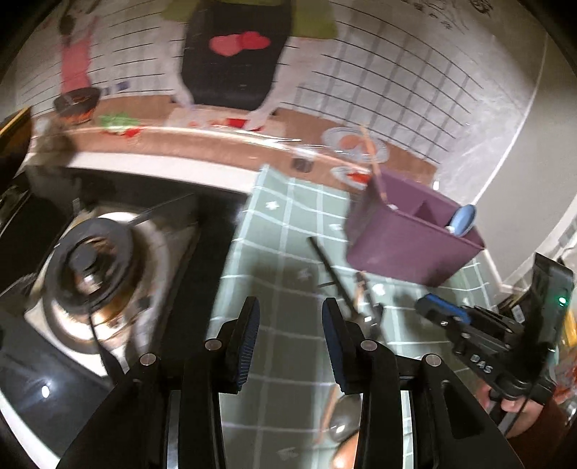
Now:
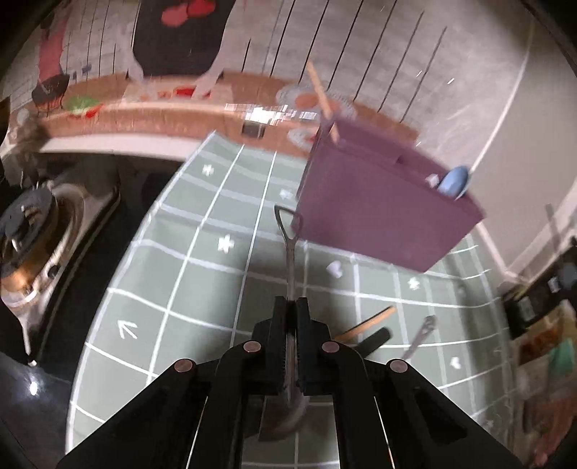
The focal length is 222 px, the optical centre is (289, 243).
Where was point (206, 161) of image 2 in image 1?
[269, 196]
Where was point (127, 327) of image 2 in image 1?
hidden
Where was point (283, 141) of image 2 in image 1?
[327, 176]
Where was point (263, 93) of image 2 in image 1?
[311, 132]
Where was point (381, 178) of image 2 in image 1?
[419, 230]
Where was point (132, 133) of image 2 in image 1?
[179, 157]
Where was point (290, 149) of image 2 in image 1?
[332, 183]
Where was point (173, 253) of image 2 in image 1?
[265, 283]
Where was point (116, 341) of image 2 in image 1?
hidden
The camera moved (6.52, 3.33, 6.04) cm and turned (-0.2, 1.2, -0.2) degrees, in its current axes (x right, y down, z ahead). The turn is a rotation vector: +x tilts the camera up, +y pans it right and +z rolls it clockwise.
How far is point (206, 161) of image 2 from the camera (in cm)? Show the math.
Match in image 1: (269, 196)
Lens distortion: too large to triangulate
Depth ≈ 24.4 cm
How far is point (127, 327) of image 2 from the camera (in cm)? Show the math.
Match in image 1: hidden, so can't triangulate
Depth ≈ 11.6 cm
